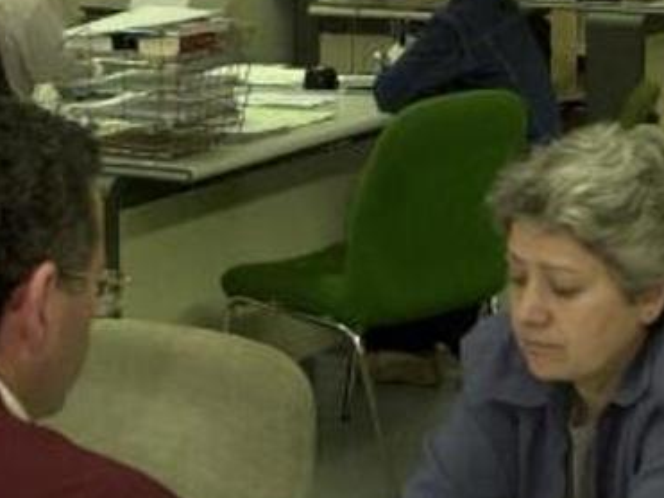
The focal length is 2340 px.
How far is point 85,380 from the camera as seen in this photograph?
297 cm

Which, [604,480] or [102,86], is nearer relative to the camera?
[604,480]

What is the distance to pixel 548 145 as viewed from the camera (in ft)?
8.61

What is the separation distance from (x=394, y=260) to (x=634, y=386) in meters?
2.52

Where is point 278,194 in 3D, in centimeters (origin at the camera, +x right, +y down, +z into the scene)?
(-13, -13, 578)

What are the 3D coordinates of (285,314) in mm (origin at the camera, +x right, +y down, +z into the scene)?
(-106, 149, 5329)

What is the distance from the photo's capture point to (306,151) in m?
5.55

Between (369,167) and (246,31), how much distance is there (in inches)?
26.6

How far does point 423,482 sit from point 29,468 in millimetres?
1020

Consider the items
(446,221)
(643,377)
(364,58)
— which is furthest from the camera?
(364,58)

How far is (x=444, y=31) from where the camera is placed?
598 centimetres

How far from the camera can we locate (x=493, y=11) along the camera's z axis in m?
6.05

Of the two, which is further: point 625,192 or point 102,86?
point 102,86

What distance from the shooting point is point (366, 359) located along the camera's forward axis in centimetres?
570

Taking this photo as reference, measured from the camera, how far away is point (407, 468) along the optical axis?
17.5 feet

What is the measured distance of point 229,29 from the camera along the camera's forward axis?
17.1ft

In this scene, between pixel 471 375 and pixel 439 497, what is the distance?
5.7 inches

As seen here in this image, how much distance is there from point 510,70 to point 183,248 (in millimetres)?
1090

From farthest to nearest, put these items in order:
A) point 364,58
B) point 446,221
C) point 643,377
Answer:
point 364,58
point 446,221
point 643,377

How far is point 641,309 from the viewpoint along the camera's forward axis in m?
2.53

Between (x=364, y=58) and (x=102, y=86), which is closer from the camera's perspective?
(x=102, y=86)

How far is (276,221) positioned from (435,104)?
951 mm

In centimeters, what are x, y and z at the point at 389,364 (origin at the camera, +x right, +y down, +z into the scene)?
(15, 30, 612)
